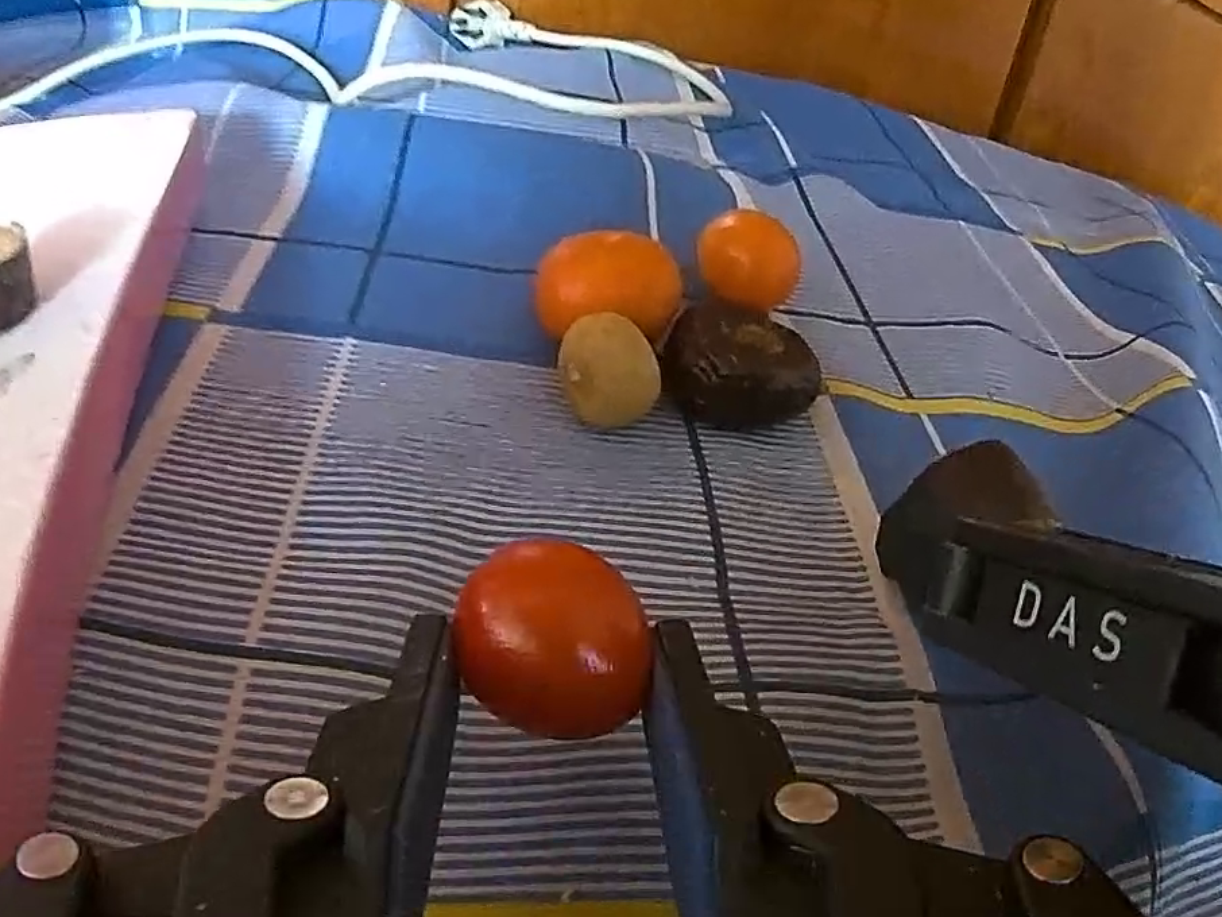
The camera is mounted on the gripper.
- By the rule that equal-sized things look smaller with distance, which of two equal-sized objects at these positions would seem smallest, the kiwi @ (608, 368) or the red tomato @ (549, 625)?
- The kiwi.
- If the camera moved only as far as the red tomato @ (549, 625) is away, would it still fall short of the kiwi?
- Yes.
